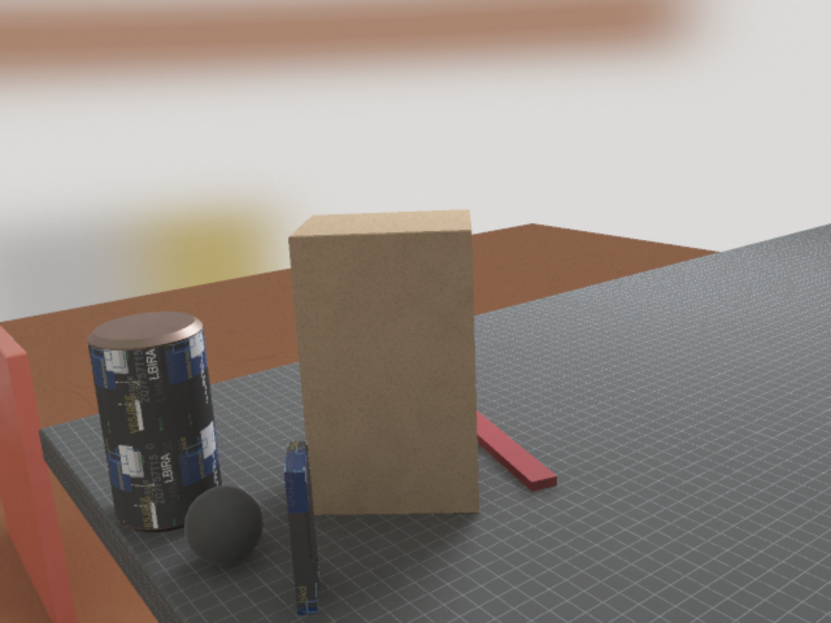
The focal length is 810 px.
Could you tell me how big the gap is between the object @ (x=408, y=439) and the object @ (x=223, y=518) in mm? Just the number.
40
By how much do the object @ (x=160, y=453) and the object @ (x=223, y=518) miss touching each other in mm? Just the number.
25
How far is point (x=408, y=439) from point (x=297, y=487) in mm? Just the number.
109
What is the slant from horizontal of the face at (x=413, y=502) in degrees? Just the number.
90
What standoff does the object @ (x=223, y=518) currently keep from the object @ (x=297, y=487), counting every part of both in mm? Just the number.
27
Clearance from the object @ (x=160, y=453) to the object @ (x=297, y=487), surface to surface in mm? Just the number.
92
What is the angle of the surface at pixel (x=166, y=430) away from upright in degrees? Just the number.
0
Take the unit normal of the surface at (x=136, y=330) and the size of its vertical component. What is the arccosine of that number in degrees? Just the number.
0
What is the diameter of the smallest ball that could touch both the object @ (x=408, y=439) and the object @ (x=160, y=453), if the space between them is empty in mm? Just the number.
60
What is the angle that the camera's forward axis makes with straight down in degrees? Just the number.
74
